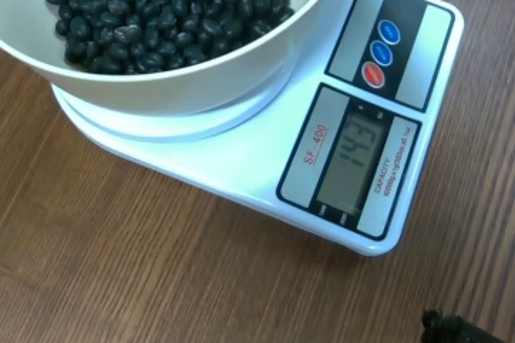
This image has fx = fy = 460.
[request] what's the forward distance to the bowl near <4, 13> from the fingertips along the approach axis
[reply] 14.3 cm
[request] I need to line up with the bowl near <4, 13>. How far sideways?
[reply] 9.4 cm to the left
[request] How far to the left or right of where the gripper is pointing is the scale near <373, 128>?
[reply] 8.0 cm to the right
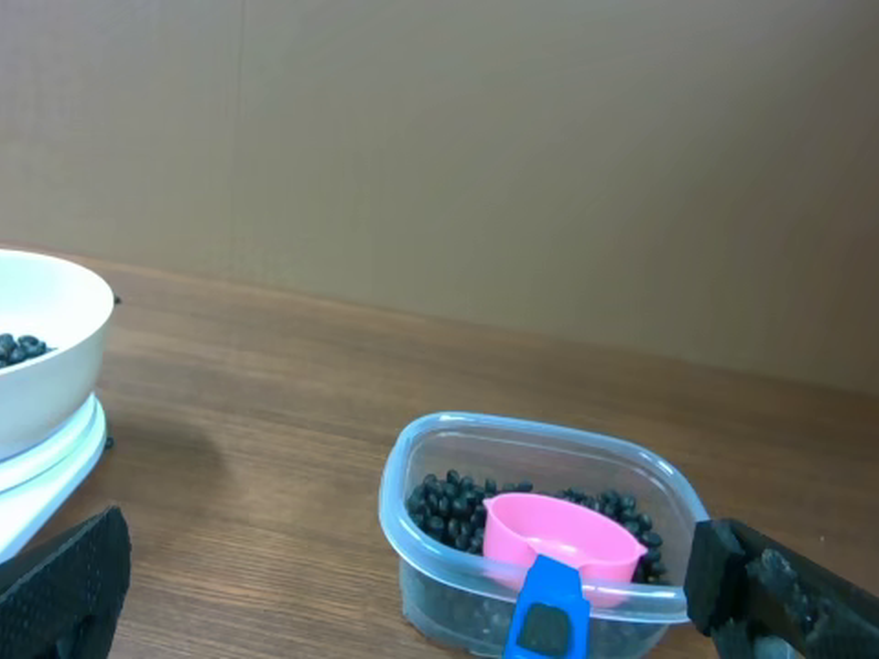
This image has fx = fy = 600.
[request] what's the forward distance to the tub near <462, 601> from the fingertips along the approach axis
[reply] 11.2 cm
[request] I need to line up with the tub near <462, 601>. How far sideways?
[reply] 1.8 cm to the right
